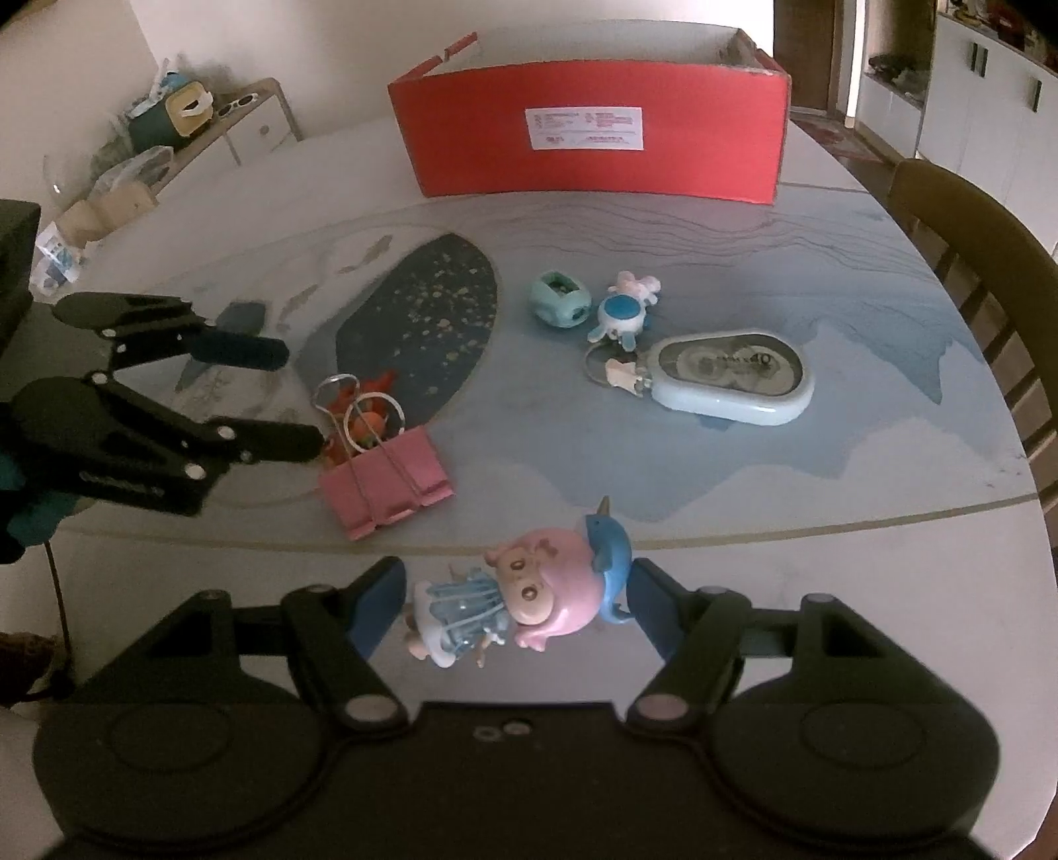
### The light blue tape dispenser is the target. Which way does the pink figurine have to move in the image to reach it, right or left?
right

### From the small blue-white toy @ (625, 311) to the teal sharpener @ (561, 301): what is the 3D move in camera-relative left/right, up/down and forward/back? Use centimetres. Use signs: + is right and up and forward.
-3.1, 0.7, 0.9

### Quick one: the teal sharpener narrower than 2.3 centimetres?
no

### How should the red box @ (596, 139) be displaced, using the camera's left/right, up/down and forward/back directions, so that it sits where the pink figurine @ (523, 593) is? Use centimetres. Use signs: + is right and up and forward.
-5.3, -25.5, -16.2

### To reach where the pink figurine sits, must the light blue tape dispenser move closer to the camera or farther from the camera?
closer

